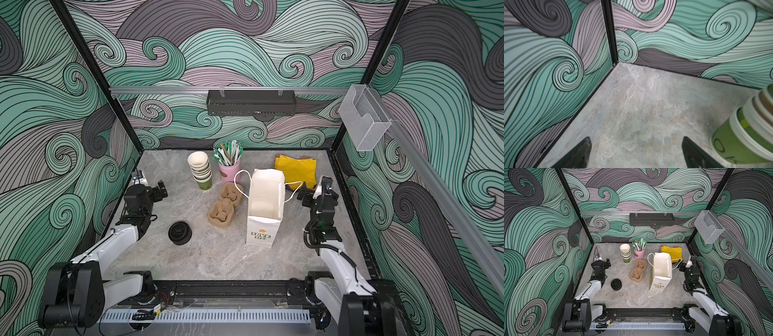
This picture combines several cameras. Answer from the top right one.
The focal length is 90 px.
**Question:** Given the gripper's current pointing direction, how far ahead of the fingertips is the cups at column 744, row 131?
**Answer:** 50 mm.

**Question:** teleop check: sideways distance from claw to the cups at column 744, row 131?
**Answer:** Right 189 mm.

